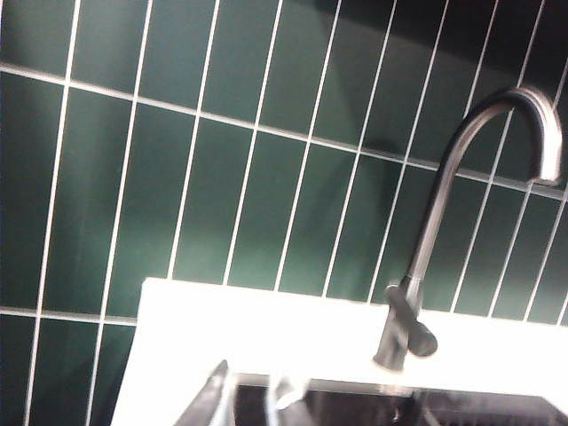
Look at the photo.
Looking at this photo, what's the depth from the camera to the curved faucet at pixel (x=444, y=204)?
54 centimetres

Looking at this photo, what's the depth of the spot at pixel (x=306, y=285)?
61 centimetres

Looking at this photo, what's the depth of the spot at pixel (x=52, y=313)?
54 centimetres

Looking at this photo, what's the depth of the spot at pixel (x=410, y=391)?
52 centimetres

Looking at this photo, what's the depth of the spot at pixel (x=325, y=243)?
60 centimetres

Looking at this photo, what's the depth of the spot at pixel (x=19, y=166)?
49 centimetres

